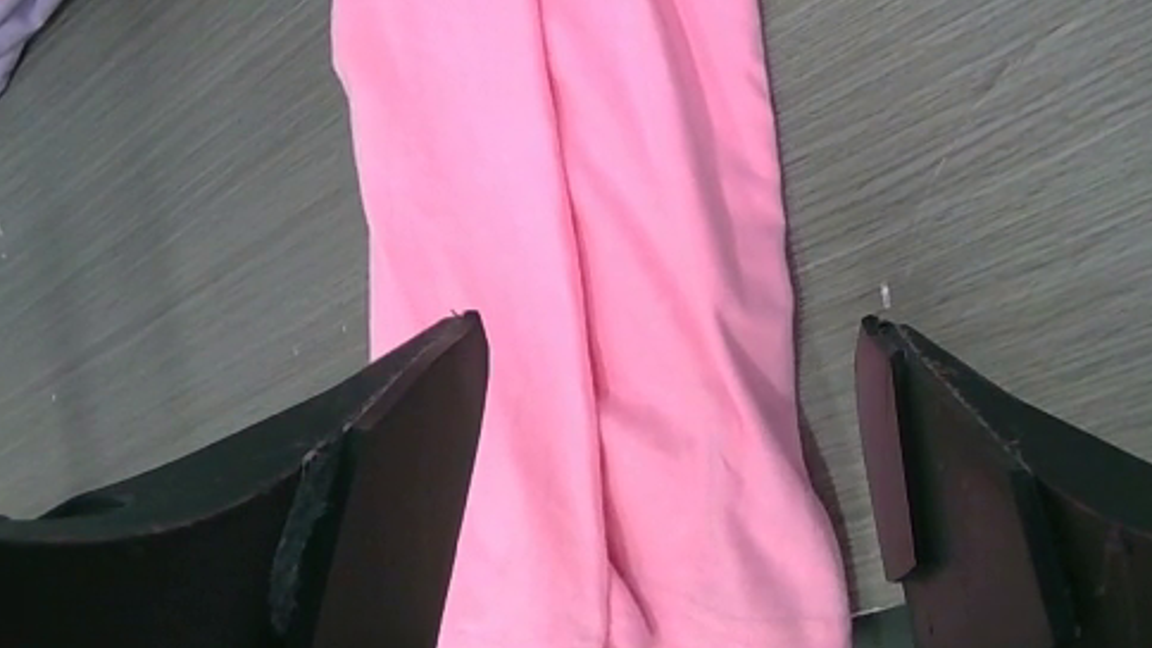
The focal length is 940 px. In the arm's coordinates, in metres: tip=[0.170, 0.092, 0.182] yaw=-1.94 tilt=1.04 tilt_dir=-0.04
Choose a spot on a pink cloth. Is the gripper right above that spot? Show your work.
Pink cloth: pixel (546, 17)
Spot straight below the gripper: (939, 336)
Error right in the picture ≈ -0.148 m
Error up in the picture ≈ 0.123 m
Picture right, in the arm's axes = (cos(yaw), sin(yaw)) = (cos(-1.94), sin(-1.94)) = (-0.361, -0.933)
Picture up, in the arm's axes = (-sin(yaw), cos(yaw)) = (0.933, -0.361)
Move = error right × picture right + error up × picture up = -0.148 × (-0.361, -0.933) + 0.123 × (0.933, -0.361) = (0.168, 0.094) m
Goal = tip + move = (0.170, 0.092) + (0.168, 0.094) = (0.338, 0.186) m
Distance to move = √(0.168² + 0.094²) = 0.193 m
Lined up (within 0.02 m)? 0.193 ≥ 0.02, so no
